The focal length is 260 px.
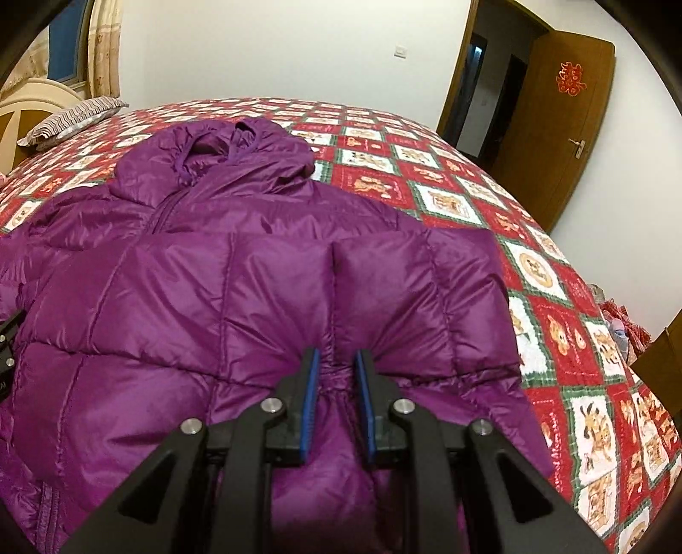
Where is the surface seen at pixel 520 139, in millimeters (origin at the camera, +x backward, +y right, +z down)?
(-1594, 1694, -1371)

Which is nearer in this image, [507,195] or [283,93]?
[507,195]

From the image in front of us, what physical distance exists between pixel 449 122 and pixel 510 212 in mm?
3536

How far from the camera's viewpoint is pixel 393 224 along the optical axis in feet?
0.612

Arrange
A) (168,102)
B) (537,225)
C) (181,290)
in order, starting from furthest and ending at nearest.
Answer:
1. (168,102)
2. (537,225)
3. (181,290)

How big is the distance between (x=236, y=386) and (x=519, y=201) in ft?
8.184

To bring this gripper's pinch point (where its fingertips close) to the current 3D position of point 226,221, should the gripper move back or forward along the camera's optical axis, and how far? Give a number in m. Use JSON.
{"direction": "forward", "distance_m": 0.027}

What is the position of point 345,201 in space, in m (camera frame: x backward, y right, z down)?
(-0.198, 0.010, -0.071)

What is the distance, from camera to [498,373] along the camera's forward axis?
10.1 cm

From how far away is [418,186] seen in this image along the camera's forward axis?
30.5 cm

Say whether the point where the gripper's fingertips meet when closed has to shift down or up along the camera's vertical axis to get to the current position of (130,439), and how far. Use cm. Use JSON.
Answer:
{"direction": "down", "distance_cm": 2.1}

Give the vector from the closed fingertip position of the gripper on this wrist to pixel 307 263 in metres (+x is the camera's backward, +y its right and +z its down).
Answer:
(-0.004, -0.014, -0.051)

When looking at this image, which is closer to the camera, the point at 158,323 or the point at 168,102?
the point at 158,323

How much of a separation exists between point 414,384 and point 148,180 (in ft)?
0.823

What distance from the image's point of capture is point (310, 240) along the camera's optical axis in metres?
0.144

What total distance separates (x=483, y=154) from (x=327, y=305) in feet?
13.963

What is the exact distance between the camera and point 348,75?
1383 millimetres

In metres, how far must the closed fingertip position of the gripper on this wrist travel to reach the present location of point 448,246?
0.090

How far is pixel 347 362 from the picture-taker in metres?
0.112

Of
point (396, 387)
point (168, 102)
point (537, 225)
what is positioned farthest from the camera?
point (168, 102)

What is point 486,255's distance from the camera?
135 millimetres

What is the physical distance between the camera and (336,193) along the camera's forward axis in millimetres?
205

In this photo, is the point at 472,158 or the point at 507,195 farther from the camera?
the point at 472,158

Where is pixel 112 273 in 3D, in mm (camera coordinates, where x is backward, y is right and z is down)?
(-111, -127, -10)

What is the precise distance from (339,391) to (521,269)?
0.231 meters

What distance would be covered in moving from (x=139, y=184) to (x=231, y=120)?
0.415m

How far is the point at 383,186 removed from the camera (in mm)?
284
